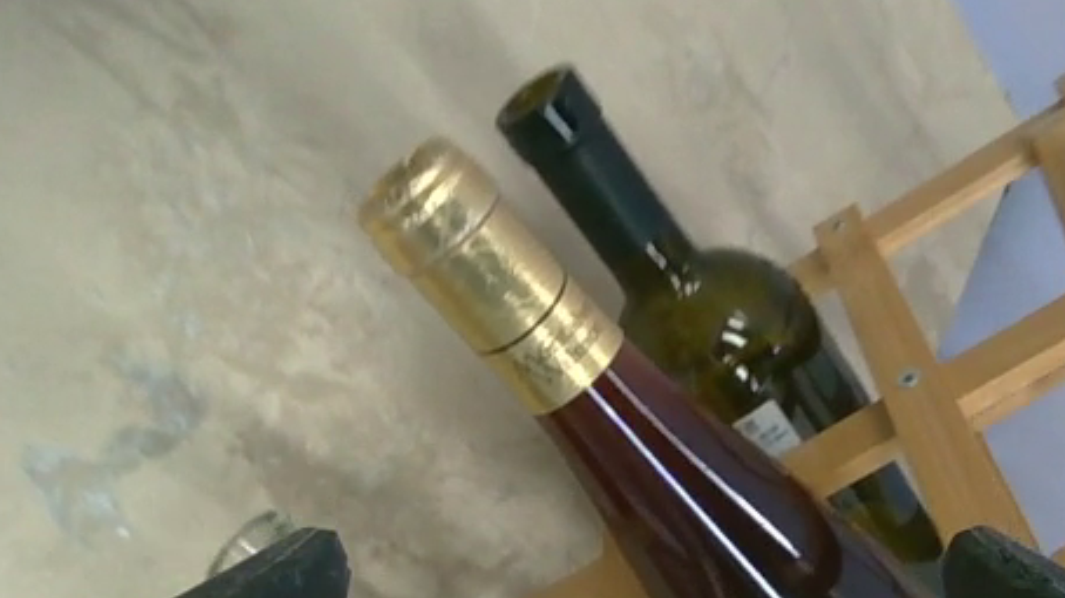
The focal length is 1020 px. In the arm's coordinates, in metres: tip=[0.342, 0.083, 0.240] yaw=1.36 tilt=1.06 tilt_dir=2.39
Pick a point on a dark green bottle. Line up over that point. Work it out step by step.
Dark green bottle: at (697, 308)
Spot straight below the gripper: (166, 462)
Gap right in the picture ~ 0.140 m
Gap up in the picture ~ 0.049 m
Picture right, in the arm's axes = (cos(yaw), sin(yaw)) = (cos(1.36), sin(1.36)) = (0.209, 0.978)
Picture up, in the arm's axes = (-sin(yaw), cos(yaw)) = (-0.978, 0.209)
Move = gap right * picture right + gap up * picture up = 0.140 * (0.209, 0.978) + 0.049 * (-0.978, 0.209) = (-0.019, 0.147) m
New position = tip + move = (0.342, 0.083) + (-0.019, 0.147) = (0.323, 0.230) m
Distance to move = sqrt((-0.019)**2 + 0.147**2) = 0.148 m
Lined up to begin with (within 0.02 m)? 0.148 >= 0.02, so no
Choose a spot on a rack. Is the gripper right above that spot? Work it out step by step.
Rack: at (920, 392)
Spot straight below the gripper: (166, 462)
Gap right in the picture ~ 0.168 m
Gap up in the picture ~ 0.022 m
Picture right, in the arm's axes = (cos(yaw), sin(yaw)) = (cos(1.36), sin(1.36)) = (0.209, 0.978)
Picture up, in the arm's axes = (-sin(yaw), cos(yaw)) = (-0.978, 0.209)
Move = gap right * picture right + gap up * picture up = 0.168 * (0.209, 0.978) + 0.022 * (-0.978, 0.209) = (0.014, 0.169) m
New position = tip + move = (0.342, 0.083) + (0.014, 0.169) = (0.356, 0.252) m
Distance to move = sqrt(0.014**2 + 0.169**2) = 0.170 m
Lined up (within 0.02 m)? 0.170 >= 0.02, so no
